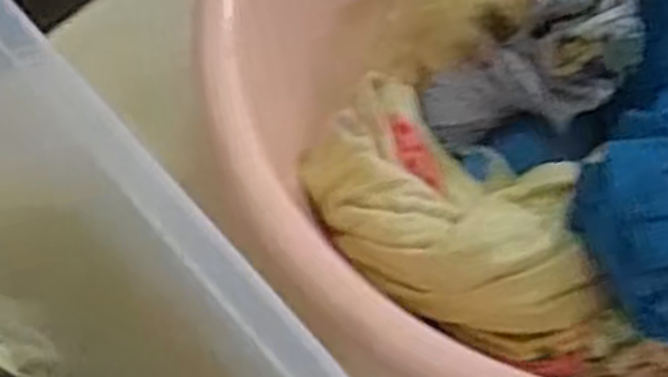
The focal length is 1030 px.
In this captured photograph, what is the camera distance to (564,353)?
2.087 feet

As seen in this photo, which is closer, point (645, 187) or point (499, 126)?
point (645, 187)

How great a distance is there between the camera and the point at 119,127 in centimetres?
47.2

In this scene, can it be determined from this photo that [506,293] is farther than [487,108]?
No

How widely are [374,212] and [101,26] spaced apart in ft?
1.143

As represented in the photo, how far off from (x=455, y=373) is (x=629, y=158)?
18.3cm

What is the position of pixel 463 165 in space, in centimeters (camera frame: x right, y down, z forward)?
(8.7, -1.5, 69.1)

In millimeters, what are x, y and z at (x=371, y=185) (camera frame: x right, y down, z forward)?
(24, -2, 650)

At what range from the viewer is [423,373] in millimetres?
542

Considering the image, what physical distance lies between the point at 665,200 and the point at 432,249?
13.9cm

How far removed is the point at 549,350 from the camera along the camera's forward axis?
63.8 cm

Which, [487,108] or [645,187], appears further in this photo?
[487,108]

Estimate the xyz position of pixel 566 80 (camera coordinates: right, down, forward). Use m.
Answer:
(0.150, -0.070, 0.664)

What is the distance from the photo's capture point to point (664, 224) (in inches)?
23.48

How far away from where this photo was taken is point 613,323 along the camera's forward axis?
63.8 cm

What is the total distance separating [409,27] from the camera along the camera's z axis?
78.0cm

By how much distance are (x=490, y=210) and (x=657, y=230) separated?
100 millimetres

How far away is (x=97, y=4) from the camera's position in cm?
86.4

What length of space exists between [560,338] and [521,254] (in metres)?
0.067

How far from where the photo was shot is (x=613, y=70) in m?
0.658

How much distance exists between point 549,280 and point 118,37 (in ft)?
1.425
